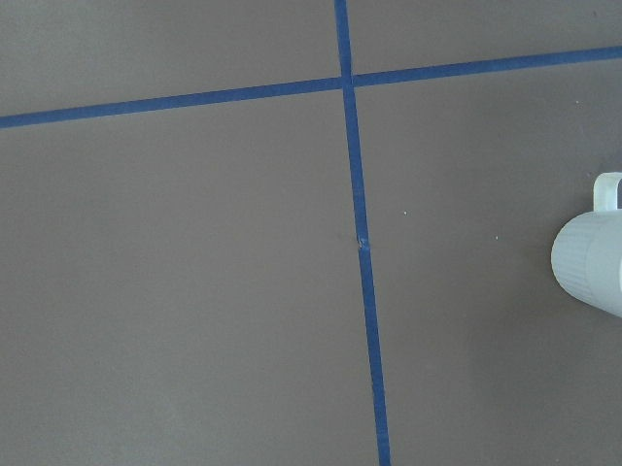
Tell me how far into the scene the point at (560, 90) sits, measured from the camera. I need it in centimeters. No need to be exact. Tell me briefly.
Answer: Along the camera's viewing axis, the point at (560, 90) is 37 cm out.
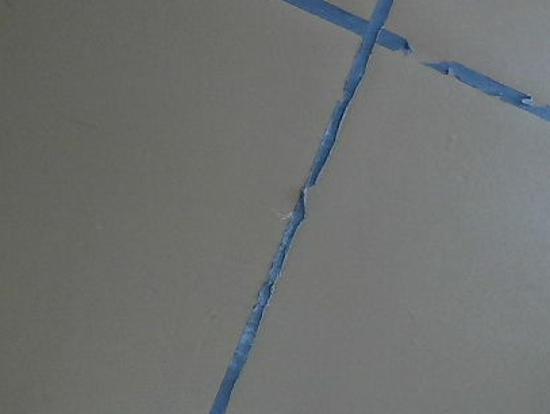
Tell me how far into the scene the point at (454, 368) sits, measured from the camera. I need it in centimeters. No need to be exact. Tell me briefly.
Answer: Along the camera's viewing axis, the point at (454, 368) is 46 cm out.
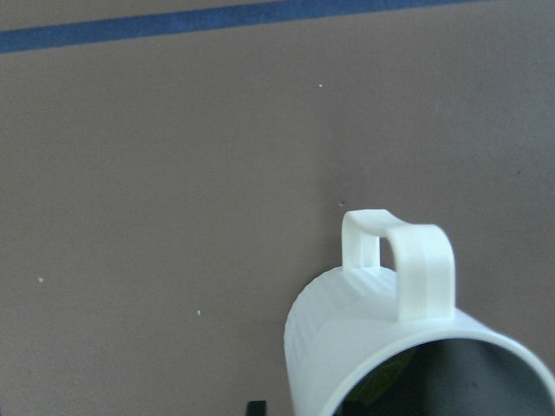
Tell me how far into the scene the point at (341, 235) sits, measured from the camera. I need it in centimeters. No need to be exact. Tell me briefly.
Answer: Along the camera's viewing axis, the point at (341, 235) is 22 cm out.
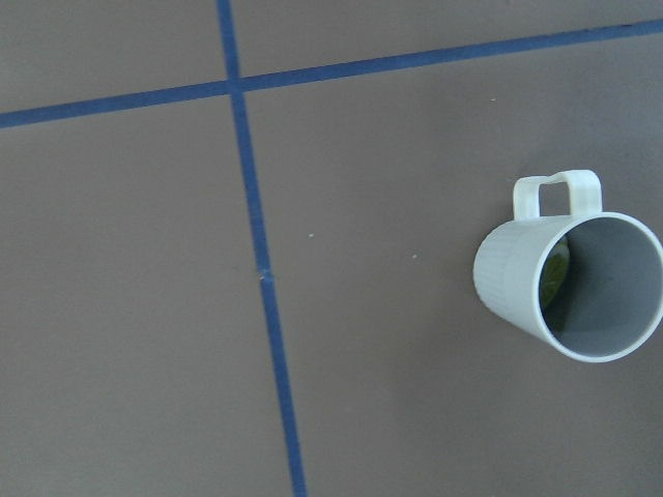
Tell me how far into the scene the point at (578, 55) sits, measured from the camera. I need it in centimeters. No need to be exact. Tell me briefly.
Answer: Along the camera's viewing axis, the point at (578, 55) is 36 cm out.
